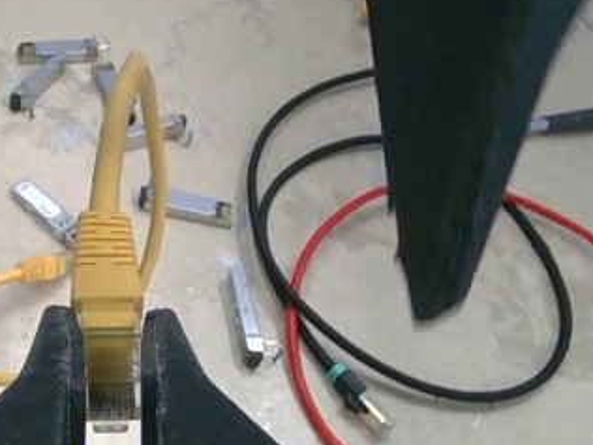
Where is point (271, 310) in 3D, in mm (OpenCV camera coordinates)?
(-17, 51, 480)

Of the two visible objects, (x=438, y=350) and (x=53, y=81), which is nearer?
(x=438, y=350)

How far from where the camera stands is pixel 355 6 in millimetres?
688

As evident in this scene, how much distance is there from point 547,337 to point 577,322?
0.090 ft

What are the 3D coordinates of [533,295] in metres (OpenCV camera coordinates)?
(0.144, 0.046, 0.549)

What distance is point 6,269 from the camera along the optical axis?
440mm

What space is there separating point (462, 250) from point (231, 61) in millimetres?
495

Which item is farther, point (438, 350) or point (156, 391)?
point (438, 350)

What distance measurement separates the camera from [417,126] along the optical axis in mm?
141

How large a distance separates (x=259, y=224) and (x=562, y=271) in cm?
20.4

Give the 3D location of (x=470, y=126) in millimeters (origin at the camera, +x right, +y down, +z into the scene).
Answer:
(24, -14, 128)

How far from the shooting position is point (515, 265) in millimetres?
559

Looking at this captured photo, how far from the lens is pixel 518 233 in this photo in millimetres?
578

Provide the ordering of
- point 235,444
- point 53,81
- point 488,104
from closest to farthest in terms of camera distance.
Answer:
point 235,444 < point 488,104 < point 53,81

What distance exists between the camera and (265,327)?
47.1 centimetres

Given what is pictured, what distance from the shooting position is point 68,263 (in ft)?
1.478

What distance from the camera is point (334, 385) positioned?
0.457 meters

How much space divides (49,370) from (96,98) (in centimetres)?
46.2

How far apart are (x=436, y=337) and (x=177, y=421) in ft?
1.402

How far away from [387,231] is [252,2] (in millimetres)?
228

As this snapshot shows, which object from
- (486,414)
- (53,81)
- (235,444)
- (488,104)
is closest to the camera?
(235,444)

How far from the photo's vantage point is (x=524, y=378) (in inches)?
19.96

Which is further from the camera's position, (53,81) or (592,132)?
(592,132)
